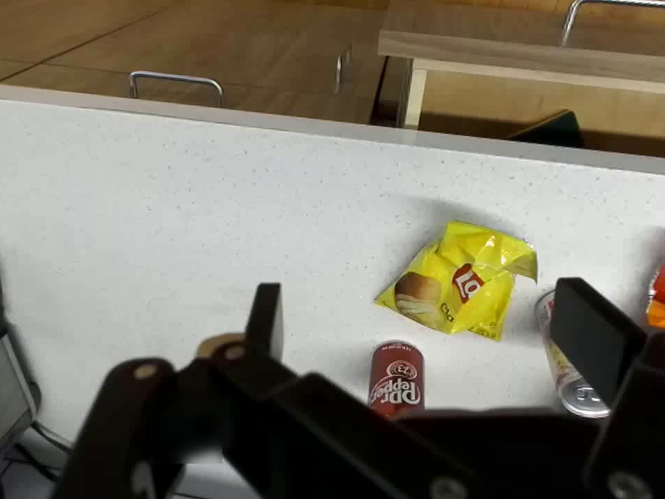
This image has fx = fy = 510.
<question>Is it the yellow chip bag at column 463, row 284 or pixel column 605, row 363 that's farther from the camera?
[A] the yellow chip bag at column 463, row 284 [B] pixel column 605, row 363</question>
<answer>A</answer>
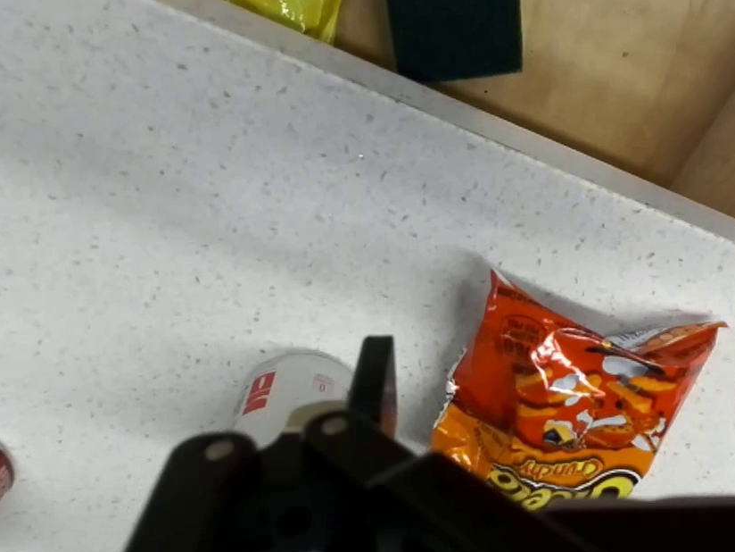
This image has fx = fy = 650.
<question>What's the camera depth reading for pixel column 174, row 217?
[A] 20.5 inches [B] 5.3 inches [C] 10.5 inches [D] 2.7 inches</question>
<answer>C</answer>
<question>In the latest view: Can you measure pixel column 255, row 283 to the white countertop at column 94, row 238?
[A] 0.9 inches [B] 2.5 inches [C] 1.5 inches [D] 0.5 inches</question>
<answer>B</answer>
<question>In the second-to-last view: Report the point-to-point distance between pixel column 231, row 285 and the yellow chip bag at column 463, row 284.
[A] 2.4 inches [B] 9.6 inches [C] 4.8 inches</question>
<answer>B</answer>
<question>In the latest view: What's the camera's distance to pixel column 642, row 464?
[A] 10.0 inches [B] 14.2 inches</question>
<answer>A</answer>
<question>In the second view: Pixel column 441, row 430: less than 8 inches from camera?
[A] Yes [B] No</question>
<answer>B</answer>
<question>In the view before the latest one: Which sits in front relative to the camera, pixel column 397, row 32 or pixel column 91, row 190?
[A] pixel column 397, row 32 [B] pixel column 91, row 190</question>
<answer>A</answer>
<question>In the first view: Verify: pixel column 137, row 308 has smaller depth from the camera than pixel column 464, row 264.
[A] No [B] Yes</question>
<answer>A</answer>
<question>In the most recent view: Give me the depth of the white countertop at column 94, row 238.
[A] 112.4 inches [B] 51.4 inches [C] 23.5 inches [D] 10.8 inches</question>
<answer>D</answer>
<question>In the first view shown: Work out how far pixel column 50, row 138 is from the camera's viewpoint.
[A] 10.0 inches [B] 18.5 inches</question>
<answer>B</answer>
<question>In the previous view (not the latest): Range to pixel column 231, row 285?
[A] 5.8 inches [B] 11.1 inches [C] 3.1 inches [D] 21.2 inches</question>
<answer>D</answer>
